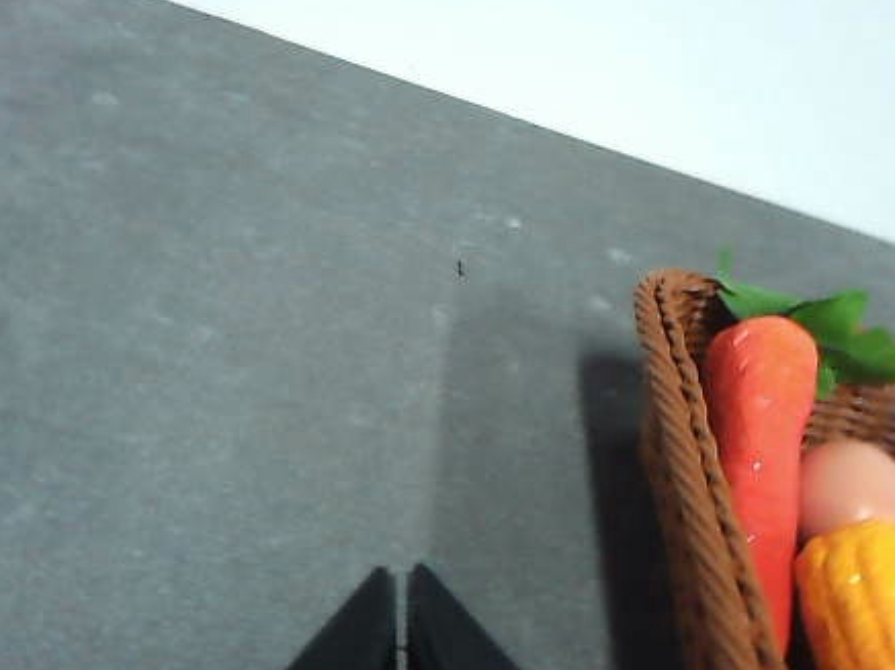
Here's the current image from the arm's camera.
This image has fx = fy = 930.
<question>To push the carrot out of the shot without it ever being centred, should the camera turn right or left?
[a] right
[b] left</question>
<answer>[b] left</answer>
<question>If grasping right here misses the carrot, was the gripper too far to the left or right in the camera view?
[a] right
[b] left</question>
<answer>[b] left</answer>
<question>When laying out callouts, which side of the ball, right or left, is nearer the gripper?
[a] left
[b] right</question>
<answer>[a] left</answer>
